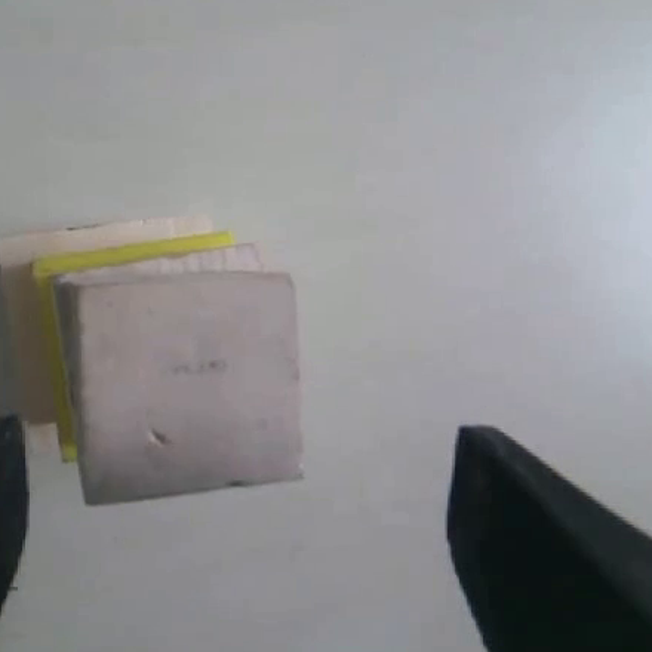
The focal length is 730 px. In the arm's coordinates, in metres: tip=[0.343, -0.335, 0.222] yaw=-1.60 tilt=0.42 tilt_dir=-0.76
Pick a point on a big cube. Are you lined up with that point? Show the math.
Big cube: pixel (25, 329)
Going straight down, the gripper lands at: (231, 456)
Error right in the picture ~ -0.034 m
Error up in the picture ~ 0.007 m
Picture right, in the arm's axes = (cos(yaw), sin(yaw)) = (cos(-1.60), sin(-1.60)) = (-0.029, -1.000)
Picture up, in the arm's axes = (-sin(yaw), cos(yaw)) = (1.000, -0.029)
Move = error right * picture right + error up * picture up = -0.034 * (-0.029, -1.000) + 0.007 * (1.000, -0.029) = (0.008, 0.034) m
New position = tip + move = (0.343, -0.335) + (0.008, 0.034) = (0.351, -0.301) m
Distance to move = sqrt(0.008**2 + 0.034**2) = 0.035 m
Lined up (within 0.02 m)? 0.035 >= 0.02, so no
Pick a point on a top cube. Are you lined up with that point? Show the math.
Top cube: pixel (184, 386)
Going straight down, the gripper lands at: (231, 456)
Error right in the picture ~ -0.008 m
Error up in the picture ~ 0.013 m
Picture right, in the arm's axes = (cos(yaw), sin(yaw)) = (cos(-1.60), sin(-1.60)) = (-0.029, -1.000)
Picture up, in the arm's axes = (-sin(yaw), cos(yaw)) = (1.000, -0.029)
Move = error right * picture right + error up * picture up = -0.008 * (-0.029, -1.000) + 0.013 * (1.000, -0.029) = (0.013, 0.008) m
New position = tip + move = (0.343, -0.335) + (0.013, 0.008) = (0.356, -0.327) m
Distance to move = sqrt(0.013**2 + 0.008**2) = 0.015 m
Lined up (within 0.02 m)? 0.015 < 0.02, so yes
